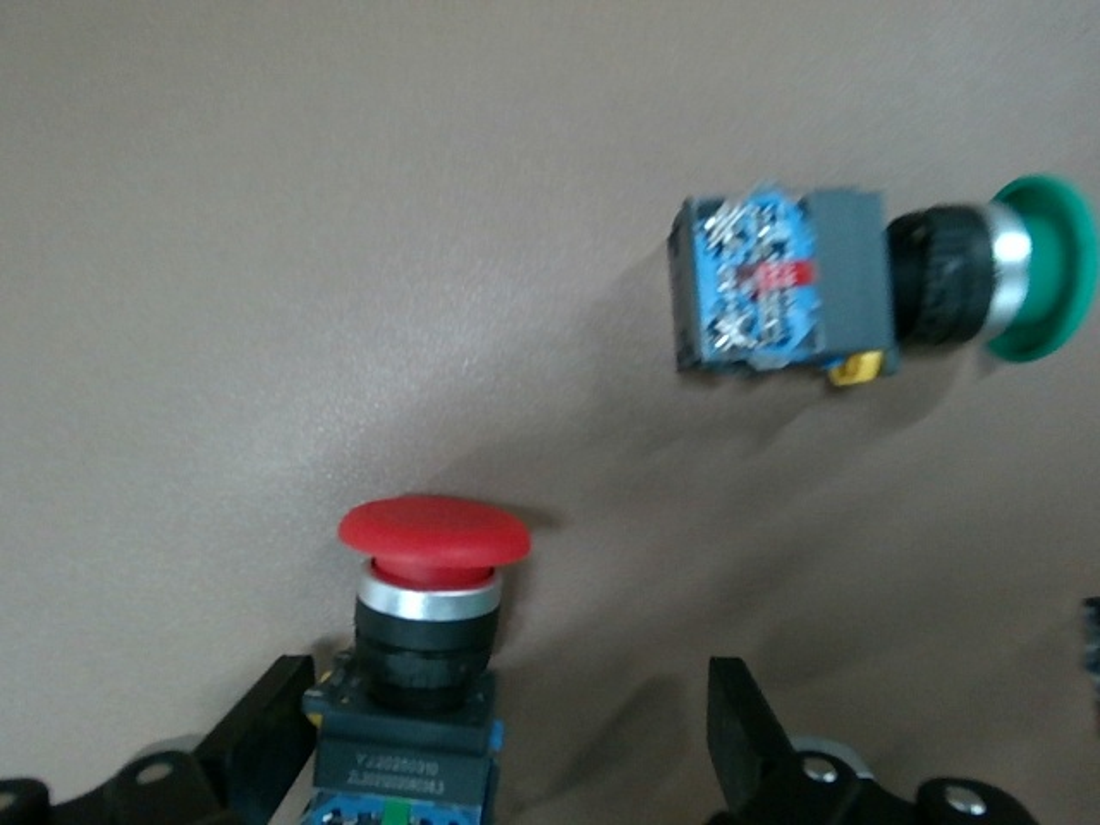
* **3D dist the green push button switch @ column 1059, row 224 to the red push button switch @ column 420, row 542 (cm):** 14
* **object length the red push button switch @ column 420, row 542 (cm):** 4
